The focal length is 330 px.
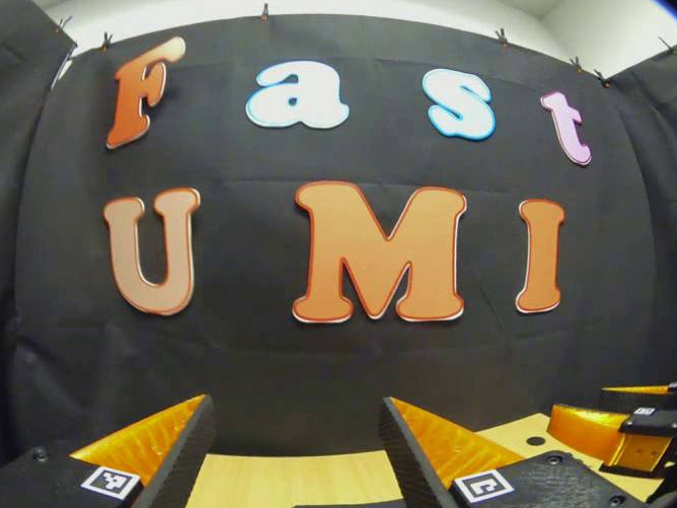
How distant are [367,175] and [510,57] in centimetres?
65.3

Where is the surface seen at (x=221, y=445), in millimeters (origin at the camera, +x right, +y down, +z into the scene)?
(-248, 488, 571)

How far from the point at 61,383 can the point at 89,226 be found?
0.456m

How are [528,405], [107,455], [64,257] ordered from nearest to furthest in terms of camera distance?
1. [107,455]
2. [64,257]
3. [528,405]

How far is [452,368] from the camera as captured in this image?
2.145 ft

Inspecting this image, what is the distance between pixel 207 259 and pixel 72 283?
0.346 metres

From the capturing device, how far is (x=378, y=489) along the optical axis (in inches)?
17.81

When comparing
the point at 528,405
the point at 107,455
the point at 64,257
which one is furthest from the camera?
the point at 528,405

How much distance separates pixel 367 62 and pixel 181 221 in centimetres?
57.2

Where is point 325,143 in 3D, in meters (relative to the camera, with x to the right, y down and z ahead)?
(-0.020, -0.249, 0.610)

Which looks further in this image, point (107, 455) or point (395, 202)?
point (395, 202)

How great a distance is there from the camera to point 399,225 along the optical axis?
0.620m

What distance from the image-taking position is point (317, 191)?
0.590 metres

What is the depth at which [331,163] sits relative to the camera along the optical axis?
0.613m

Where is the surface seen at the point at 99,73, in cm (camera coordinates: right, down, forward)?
(-59.7, -55.5, 54.6)

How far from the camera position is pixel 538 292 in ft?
2.197

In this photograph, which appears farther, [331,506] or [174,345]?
[174,345]

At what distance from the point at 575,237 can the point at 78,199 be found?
1.217 meters

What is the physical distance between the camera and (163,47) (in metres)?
0.582

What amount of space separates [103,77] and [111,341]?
75.9cm

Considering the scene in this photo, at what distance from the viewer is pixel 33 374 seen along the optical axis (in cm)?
45.2

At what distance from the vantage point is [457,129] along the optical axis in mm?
644

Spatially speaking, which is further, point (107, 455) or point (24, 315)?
point (24, 315)
